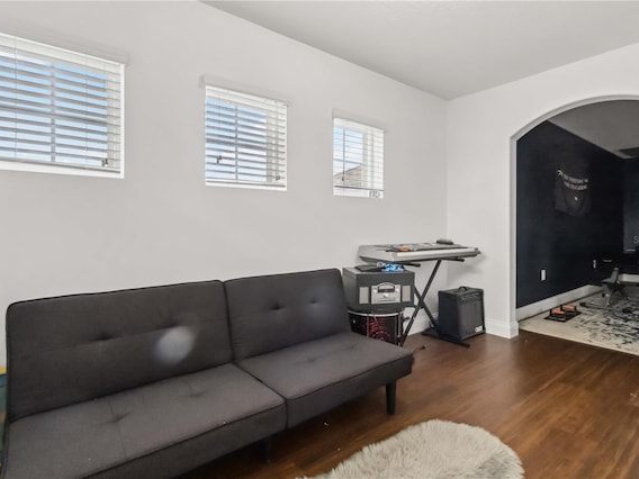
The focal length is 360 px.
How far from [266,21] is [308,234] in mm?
1608

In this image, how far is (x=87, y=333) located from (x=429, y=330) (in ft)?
10.7

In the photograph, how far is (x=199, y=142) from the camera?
235cm

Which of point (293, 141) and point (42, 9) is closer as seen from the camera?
point (42, 9)

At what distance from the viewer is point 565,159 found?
5.05 m

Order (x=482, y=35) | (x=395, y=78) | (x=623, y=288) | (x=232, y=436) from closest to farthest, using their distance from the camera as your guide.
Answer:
(x=232, y=436)
(x=482, y=35)
(x=395, y=78)
(x=623, y=288)

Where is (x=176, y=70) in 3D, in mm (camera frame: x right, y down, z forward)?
(-916, -1081, 2251)

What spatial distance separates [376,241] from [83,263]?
2.42 metres

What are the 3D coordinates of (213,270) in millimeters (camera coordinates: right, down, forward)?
(-734, 213, 2436)

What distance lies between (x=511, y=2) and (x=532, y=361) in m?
2.79

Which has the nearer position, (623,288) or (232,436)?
(232,436)

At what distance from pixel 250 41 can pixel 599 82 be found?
299cm

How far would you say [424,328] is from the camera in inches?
156

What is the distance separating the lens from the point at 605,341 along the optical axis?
140 inches

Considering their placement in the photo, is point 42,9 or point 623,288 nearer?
point 42,9

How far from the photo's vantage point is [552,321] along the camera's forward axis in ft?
14.1

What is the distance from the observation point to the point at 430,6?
240 cm

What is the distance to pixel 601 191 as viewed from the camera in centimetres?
617

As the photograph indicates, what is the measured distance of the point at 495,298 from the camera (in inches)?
152

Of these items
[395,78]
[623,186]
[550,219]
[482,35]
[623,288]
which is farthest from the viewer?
[623,186]

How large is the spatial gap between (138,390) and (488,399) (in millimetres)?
2188

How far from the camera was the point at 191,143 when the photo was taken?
7.62ft

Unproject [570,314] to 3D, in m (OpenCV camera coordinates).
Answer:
(3.15, 0.94, 4.51)
